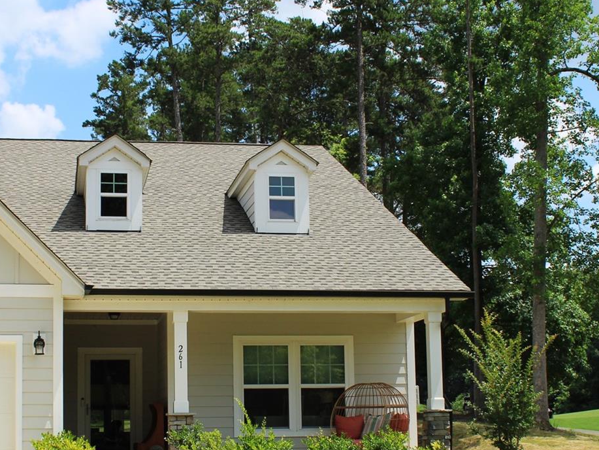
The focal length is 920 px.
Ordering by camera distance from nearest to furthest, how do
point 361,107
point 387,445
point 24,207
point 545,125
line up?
1. point 387,445
2. point 24,207
3. point 545,125
4. point 361,107

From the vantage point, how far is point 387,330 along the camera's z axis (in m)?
17.7

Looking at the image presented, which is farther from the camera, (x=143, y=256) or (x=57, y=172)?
(x=57, y=172)

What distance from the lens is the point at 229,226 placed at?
17.7m

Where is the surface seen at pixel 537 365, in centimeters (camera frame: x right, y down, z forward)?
(658, 390, 2572)

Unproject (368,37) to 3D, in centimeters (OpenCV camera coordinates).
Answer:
(260, -712, 3591)

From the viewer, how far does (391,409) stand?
53.5ft

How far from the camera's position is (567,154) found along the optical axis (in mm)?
27998

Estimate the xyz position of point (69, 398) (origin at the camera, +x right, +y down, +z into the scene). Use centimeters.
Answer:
(-458, 344, 1785)

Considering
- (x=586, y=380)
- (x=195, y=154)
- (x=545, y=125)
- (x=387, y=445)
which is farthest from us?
(x=586, y=380)

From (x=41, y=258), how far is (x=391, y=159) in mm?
24632

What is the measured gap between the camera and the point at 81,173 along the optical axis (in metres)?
17.7

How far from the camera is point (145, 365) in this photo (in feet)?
60.2

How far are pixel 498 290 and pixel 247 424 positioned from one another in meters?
17.9

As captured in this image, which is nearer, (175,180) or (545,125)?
(175,180)

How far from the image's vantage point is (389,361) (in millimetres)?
17542

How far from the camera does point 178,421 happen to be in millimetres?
14305

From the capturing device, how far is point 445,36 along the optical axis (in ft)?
105

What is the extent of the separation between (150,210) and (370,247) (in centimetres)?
431

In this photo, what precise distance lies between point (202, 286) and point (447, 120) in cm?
1809

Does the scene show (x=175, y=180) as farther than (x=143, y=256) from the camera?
Yes

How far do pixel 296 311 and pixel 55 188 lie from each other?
5.83 m

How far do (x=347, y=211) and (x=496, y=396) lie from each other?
5.57 m
